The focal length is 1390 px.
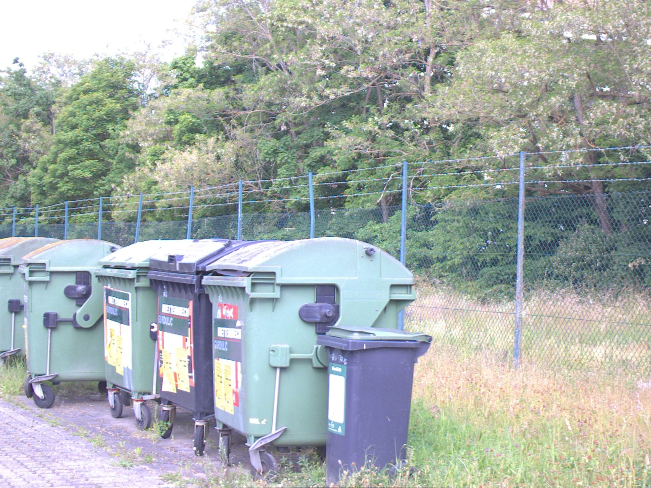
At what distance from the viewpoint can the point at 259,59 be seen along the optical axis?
5730 centimetres

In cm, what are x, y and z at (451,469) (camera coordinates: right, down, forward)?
(71, 127, 789)

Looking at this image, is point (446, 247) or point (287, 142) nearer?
point (446, 247)

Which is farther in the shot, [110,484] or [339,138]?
[339,138]

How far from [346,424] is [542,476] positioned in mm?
1169

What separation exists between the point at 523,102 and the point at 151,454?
24748 mm

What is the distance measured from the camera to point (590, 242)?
119 ft

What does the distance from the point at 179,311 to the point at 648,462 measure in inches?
146

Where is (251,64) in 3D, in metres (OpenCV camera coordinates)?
(-3.17, -7.65, 59.77)

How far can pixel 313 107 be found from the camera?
5136 centimetres

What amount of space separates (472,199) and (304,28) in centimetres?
1151

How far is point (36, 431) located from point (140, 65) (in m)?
66.0

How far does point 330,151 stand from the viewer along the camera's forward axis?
48120 millimetres

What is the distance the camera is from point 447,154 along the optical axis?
4701 centimetres

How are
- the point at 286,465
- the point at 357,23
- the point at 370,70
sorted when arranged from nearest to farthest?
1. the point at 286,465
2. the point at 357,23
3. the point at 370,70

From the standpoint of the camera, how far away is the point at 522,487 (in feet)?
22.9

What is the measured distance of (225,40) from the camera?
51238 millimetres

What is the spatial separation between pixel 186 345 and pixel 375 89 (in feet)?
118

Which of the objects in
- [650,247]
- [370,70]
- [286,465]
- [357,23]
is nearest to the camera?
[286,465]

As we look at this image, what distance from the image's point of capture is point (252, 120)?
5461 cm

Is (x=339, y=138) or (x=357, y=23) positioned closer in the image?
(x=357, y=23)

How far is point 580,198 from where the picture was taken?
3910 centimetres

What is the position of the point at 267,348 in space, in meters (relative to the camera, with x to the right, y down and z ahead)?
(-0.34, 0.60, 8.03)
